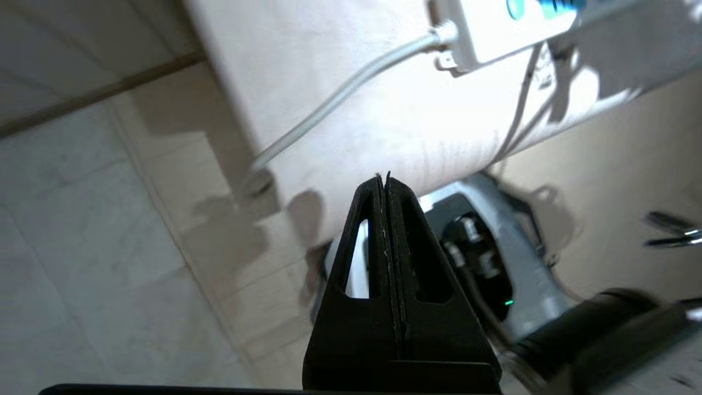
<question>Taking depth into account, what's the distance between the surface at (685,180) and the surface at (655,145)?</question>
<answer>approx 213 mm</answer>
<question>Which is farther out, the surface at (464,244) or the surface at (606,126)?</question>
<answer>The surface at (606,126), it's more distant.</answer>
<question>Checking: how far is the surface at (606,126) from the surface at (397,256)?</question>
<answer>About 1348 mm, straight-line.</answer>
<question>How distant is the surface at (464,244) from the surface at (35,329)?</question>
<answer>Roughly 1083 mm in a straight line.</answer>
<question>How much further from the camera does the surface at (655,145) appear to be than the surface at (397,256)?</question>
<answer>1141 mm more distance.</answer>
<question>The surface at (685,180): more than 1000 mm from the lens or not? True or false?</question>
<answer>True</answer>
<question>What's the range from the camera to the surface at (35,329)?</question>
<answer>916 mm.</answer>
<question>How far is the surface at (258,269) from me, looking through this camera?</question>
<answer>That's 1038 mm.</answer>
